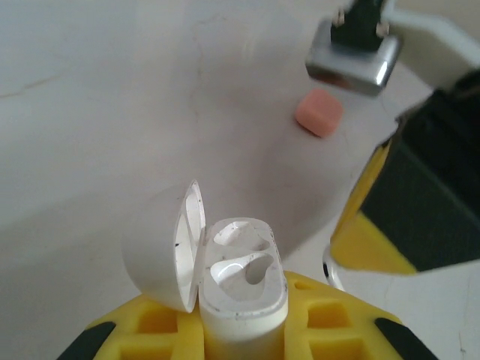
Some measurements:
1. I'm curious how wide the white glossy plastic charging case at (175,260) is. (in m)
approx. 0.04 m
